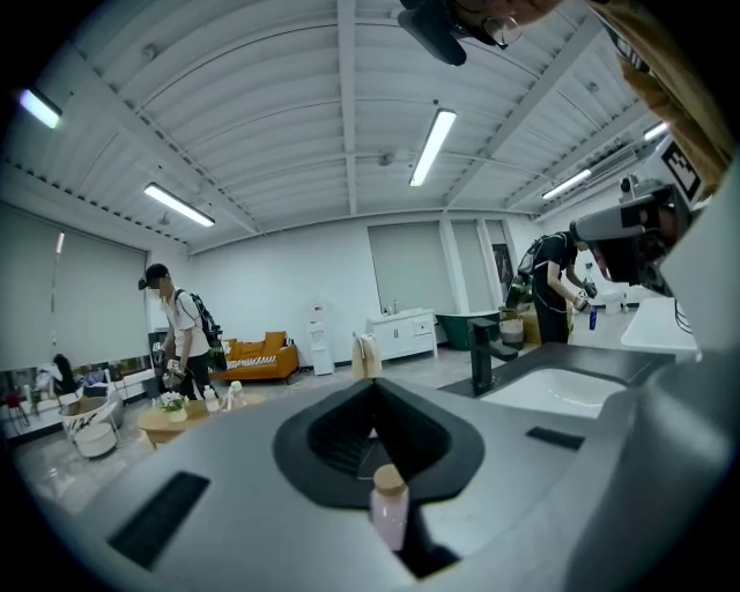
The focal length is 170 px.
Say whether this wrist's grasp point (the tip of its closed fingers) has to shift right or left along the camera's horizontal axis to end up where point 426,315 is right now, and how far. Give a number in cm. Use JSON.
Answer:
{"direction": "right", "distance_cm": 83.3}

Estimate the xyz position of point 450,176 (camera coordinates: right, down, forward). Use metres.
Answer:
(1.300, -1.945, 2.394)

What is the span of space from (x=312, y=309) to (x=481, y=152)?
3.476m

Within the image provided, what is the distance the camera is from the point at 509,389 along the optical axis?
0.339 metres

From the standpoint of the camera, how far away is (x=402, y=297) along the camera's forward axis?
125.80 inches

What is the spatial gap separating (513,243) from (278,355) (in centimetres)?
527.7

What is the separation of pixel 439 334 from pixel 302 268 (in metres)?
2.736

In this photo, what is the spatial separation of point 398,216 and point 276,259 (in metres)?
2.438

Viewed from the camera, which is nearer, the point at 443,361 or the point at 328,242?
the point at 443,361

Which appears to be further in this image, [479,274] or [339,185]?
[479,274]

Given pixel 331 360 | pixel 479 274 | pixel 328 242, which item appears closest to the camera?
pixel 331 360

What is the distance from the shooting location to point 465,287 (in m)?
3.234

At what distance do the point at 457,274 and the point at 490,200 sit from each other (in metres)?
1.952

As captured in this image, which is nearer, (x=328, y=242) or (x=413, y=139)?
(x=413, y=139)

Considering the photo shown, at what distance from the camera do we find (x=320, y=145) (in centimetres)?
154.6

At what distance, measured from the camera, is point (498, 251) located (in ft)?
11.754

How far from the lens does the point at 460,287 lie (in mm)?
3221

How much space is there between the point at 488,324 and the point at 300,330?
300.5cm

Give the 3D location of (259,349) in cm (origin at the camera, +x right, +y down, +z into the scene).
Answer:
(-189.1, 94.1, 258.7)

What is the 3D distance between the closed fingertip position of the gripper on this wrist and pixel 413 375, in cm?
227.1

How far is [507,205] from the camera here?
312.4cm

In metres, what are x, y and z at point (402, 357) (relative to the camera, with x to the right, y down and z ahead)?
(0.534, 1.069, 2.803)

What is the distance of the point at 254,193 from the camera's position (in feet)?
6.650

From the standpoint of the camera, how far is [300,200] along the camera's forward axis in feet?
8.176

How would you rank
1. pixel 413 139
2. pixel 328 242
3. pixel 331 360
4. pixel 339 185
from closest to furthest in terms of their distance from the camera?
pixel 413 139 → pixel 339 185 → pixel 331 360 → pixel 328 242

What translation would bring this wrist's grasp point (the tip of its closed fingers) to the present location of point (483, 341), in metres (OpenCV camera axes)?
(0.271, 0.064, 0.269)

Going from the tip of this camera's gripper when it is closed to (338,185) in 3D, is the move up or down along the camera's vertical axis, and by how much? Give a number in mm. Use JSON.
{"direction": "up", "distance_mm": 1683}
